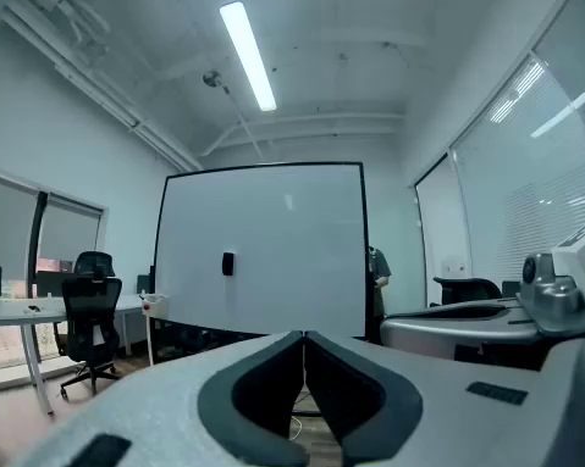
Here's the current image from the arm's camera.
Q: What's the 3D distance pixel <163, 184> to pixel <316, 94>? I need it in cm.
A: 267 cm
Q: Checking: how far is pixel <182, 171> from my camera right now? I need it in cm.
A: 282 cm
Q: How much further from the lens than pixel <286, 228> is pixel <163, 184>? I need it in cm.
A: 169 cm
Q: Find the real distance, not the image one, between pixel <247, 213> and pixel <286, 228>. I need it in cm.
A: 22 cm
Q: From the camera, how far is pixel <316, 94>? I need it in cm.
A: 225 cm
